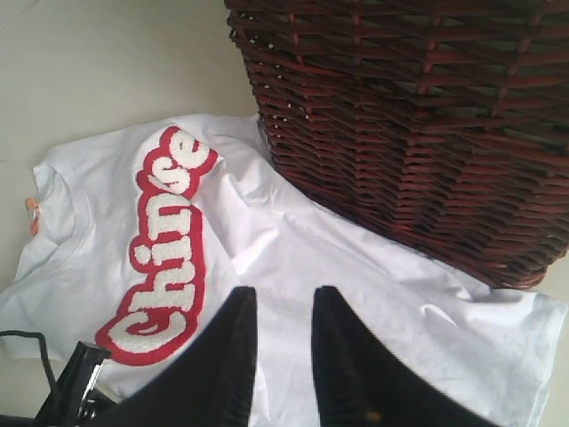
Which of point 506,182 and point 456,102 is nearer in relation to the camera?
point 456,102

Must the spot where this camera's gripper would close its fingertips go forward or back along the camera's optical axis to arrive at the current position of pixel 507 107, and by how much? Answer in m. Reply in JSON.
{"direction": "forward", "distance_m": 0.103}

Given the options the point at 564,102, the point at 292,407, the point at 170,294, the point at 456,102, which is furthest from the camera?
the point at 170,294

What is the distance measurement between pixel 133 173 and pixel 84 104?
0.172 meters

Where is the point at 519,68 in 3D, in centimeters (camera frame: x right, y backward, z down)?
(10.9, -20.3, -5.8)

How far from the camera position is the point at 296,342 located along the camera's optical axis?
1.319 feet

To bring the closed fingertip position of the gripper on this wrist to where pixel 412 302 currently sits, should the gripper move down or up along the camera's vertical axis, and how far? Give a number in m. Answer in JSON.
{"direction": "down", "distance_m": 0.063}

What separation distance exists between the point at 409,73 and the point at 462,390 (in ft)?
0.879

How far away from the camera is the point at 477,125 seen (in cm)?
24.4

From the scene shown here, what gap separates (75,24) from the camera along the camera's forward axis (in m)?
0.714

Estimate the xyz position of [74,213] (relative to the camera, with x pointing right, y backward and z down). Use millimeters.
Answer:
(-236, -502, 20)

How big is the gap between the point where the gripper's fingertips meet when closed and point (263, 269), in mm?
327

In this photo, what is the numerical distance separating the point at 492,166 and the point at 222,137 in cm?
34.0

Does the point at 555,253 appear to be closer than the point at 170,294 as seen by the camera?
Yes

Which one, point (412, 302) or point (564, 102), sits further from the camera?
point (412, 302)

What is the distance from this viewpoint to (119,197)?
19.84 inches

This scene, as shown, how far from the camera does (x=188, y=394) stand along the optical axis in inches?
2.71

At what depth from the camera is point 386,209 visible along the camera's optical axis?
393 mm

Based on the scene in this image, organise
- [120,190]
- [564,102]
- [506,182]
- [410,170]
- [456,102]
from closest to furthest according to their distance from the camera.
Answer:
[564,102]
[456,102]
[506,182]
[410,170]
[120,190]

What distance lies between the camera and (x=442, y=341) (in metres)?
0.385

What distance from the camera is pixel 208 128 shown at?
551 millimetres

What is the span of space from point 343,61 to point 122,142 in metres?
0.364

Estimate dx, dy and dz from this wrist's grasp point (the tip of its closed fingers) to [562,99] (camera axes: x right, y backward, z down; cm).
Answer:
(12.9, -8.6, -7.9)

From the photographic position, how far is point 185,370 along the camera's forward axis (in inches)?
3.02

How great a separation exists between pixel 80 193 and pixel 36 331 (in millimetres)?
160

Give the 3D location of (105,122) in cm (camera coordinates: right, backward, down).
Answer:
(-23.5, -58.6, -9.9)

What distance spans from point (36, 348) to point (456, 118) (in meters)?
0.418
